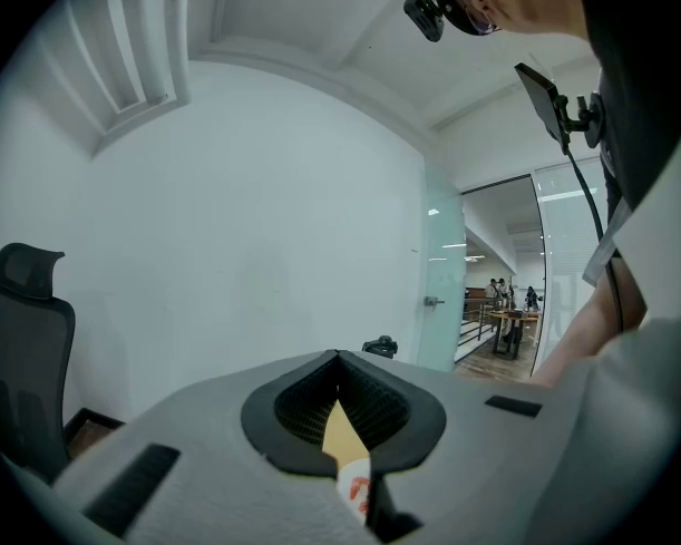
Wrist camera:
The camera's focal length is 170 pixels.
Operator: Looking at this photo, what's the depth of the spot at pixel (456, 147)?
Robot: 1.76 metres.
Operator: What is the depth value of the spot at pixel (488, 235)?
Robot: 2.84 metres.
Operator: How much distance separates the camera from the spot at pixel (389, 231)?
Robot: 1.21 metres.
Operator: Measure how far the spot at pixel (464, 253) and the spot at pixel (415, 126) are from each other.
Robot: 1.80 metres.
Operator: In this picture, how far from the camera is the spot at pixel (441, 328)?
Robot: 1.55 metres.
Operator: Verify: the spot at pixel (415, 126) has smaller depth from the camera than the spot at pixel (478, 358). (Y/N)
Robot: Y.
